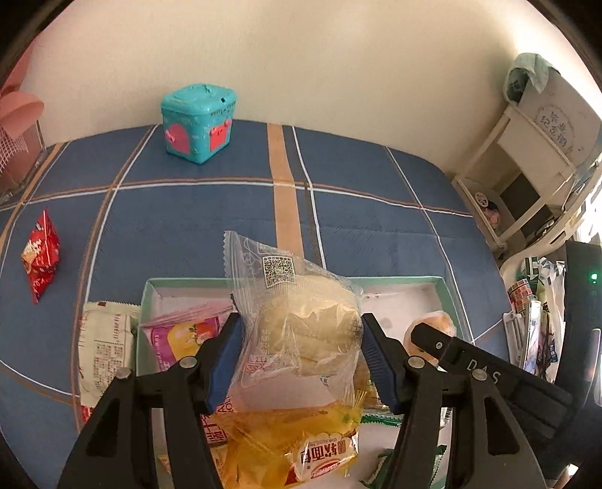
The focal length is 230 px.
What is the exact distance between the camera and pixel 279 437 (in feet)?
0.309

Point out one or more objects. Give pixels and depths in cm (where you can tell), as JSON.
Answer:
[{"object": "white packet", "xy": [105, 346]}, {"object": "yellow packet", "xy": [301, 444], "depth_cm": 9.3}, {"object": "pink packet", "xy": [188, 331], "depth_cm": 12.2}, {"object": "green-rimmed box", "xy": [188, 280], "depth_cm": 15.4}, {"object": "teal toy box", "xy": [198, 120], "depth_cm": 20.3}, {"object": "clear bag", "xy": [305, 339]}]

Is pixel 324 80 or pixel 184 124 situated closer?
pixel 184 124

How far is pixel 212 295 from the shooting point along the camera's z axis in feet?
0.540

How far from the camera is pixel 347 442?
10.2cm

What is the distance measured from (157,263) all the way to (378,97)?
0.424 m

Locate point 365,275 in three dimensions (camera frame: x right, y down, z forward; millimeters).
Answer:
(69, 18, 235)

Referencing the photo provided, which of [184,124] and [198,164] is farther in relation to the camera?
[198,164]

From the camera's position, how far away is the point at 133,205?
7.79 inches

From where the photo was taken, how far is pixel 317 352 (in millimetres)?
109

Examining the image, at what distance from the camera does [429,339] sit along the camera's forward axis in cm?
14.0

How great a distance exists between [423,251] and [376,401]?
8.22 inches

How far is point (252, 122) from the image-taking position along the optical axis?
1.100 feet

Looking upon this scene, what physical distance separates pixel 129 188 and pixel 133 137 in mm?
135

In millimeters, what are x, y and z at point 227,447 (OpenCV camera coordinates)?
(-42, 110, 96)

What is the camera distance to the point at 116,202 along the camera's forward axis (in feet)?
0.631

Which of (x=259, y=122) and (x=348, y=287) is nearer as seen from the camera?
(x=348, y=287)

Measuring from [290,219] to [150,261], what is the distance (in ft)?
0.484
